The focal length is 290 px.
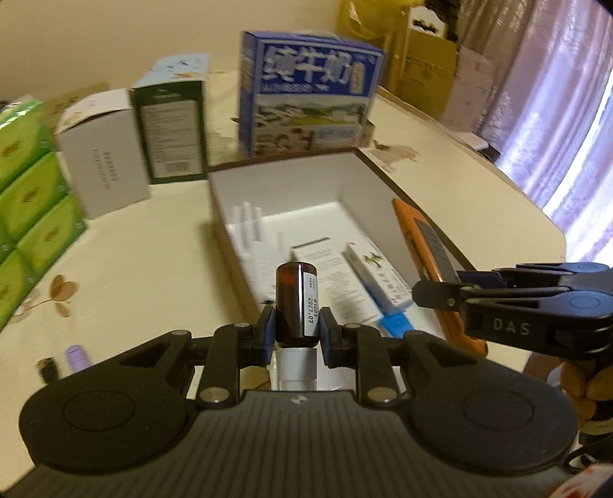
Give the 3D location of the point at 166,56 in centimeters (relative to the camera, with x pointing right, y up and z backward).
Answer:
(-51.0, 72.2, -84.0)

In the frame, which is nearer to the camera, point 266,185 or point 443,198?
point 266,185

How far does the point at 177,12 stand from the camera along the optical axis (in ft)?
2.39

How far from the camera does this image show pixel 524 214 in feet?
2.08

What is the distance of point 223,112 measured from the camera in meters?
0.74

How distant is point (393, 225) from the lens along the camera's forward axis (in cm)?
40.9

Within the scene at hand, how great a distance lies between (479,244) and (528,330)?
1.643ft

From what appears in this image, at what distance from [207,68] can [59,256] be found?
433 millimetres

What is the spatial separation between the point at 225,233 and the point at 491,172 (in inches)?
34.76

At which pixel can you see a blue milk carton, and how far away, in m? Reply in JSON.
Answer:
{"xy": [306, 96], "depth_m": 0.413}

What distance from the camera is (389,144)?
0.74m

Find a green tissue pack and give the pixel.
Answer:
(27, 191)

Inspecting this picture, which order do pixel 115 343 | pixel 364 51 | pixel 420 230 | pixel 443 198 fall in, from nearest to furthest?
pixel 420 230
pixel 115 343
pixel 364 51
pixel 443 198

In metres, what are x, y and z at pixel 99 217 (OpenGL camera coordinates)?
(-0.361, 0.048, -0.424)

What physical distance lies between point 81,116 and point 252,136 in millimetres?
289

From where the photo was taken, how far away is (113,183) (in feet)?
1.33

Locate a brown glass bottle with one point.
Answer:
(295, 302)

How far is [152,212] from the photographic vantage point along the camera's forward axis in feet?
1.48

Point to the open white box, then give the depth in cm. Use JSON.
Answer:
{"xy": [306, 180], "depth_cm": 45.1}

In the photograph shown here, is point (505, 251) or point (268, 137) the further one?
point (505, 251)

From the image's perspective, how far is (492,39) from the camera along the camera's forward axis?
1071 mm

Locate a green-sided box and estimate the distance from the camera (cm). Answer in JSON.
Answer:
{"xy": [172, 126], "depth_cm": 42.7}
